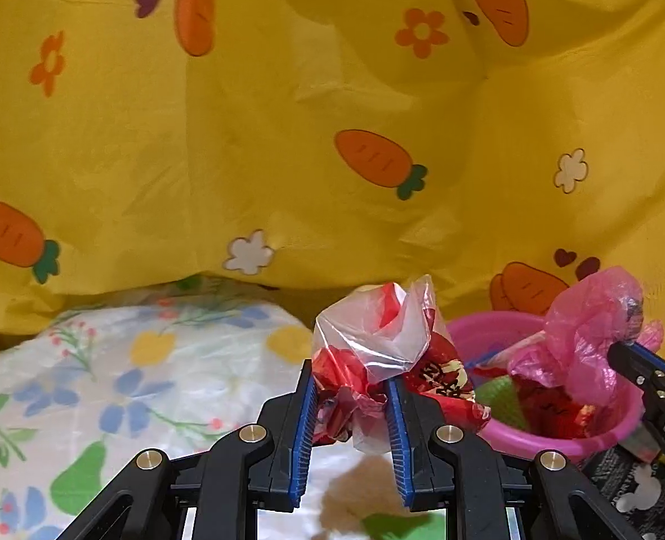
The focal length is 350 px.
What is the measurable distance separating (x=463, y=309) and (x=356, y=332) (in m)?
0.515

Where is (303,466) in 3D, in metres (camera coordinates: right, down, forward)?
(-0.007, 0.047, 0.073)

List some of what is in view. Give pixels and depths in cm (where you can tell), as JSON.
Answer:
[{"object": "crumpled red-and-clear plastic wrapper", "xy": [384, 344]}, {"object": "white flowered cloth", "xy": [75, 378], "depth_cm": 30.3}, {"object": "pink plastic bowl", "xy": [570, 437]}]

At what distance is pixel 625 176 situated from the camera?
31.6 centimetres

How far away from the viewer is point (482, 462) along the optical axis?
0.061m

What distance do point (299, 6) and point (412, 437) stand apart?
514 mm

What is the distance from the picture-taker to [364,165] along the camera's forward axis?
507 mm

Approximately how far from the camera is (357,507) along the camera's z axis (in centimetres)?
21.9

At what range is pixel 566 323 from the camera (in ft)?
0.629

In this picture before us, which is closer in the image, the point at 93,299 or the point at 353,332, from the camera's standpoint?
the point at 353,332

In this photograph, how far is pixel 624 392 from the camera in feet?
0.741

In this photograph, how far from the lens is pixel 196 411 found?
295 millimetres

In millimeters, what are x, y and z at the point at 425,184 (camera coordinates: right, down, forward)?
(153, -144, 546)

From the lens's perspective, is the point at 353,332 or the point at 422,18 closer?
the point at 353,332

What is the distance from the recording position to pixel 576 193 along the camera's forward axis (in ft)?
1.234

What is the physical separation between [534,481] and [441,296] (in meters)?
0.584

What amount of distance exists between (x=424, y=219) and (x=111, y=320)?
1.684 feet

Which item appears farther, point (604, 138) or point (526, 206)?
point (526, 206)
